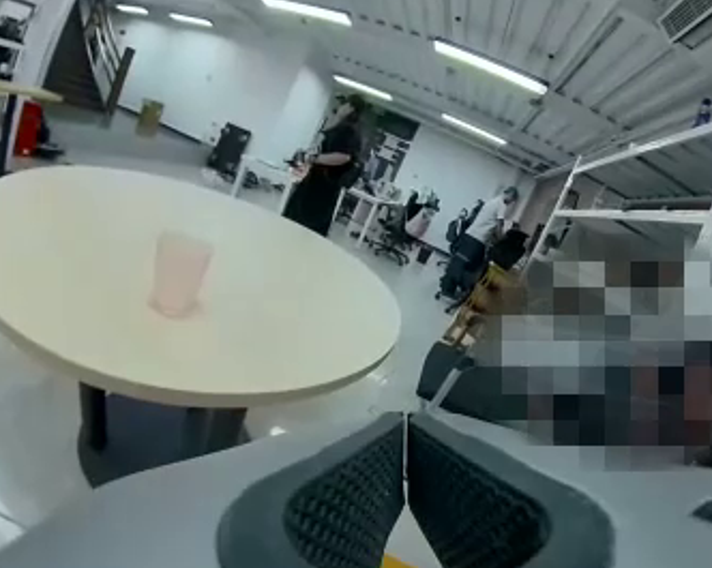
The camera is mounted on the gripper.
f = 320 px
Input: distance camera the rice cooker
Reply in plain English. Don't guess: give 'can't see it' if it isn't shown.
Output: can't see it
Input: the depth at the cup? Reply in plain English. Don't guess: give 'can't see it' if it isn't shown.
Output: I'd estimate 45 cm.
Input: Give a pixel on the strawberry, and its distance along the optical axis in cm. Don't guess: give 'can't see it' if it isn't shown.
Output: can't see it
